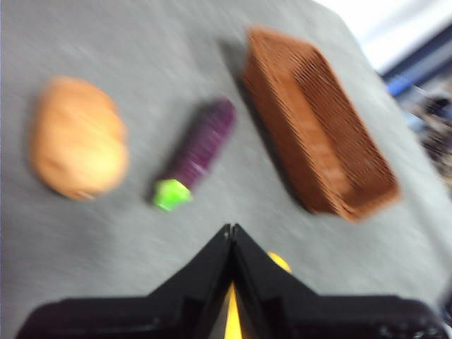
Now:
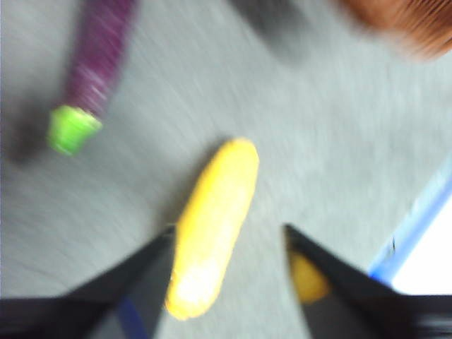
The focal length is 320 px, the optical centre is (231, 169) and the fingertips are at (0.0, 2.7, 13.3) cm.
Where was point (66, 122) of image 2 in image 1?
[171, 189]
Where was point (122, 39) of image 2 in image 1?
[216, 147]
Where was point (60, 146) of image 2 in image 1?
[162, 205]
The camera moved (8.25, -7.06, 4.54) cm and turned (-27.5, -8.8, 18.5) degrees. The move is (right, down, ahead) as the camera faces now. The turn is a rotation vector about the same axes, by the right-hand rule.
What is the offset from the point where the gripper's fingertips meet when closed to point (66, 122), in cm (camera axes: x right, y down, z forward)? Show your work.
Same point in image 1: (171, 189)
Lens distortion: small
Corrected for the turn = (171, 189) rotated by (27.5, 8.8, -18.5) degrees = (202, 43)
Disparity in x = 202 - 66 = 136 px
Pixels from centre = 202 - 231 = -29 px
Depth = (focal length × move right - pixels from centre × move ahead) / disparity = (320 × 8.25 - (-29) × 4.54) / 136 = (2640 - (-131.66)) / 136 = 2771.66 / 136 = 20.4 cm
Right of the camera = (x - centre x) × depth / focal length = (66 - 231) × 20.4 / 320 = -10.5 cm
Down from the camera = (y - centre y) × depth / focal length = (122 - 169) × 20.4 / 320 = -3.0 cm
Offset = (right, down, depth) - fingertips = (-10.5, -3.0, 20.4) - (0.0, 2.7, 13.3) = (-10.5, -5.7, 7.1) cm
Would closing now pinch that exact spot? no
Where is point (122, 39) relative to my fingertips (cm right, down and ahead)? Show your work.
Same point in image 1: (216, 147)
Lens distortion: small
Corrected for the turn = (216, 147) rotated by (27.5, 8.8, -18.5) degrees = (232, -25)
Disparity in x = 232 - 122 = 110 px
Pixels from centre = 232 - 231 = 1 px
Depth = (focal length × move right - pixels from centre × move ahead) / disparity = (320 × 8.25 - 1 × 4.54) / 110 = (2640 - 4.54) / 110 = 2635.46 / 110 = 24.0 cm
Right of the camera = (x - centre x) × depth / focal length = (122 - 231) × 24.0 / 320 = -8.2 cm
Down from the camera = (y - centre y) × depth / focal length = (39 - 169) × 24.0 / 320 = -9.8 cm
Offset = (right, down, depth) - fingertips = (-8.2, -9.8, 24.0) - (0.0, 2.7, 13.3) = (-8.2, -12.5, 10.7) cm
Would closing now pinch that exact spot? no
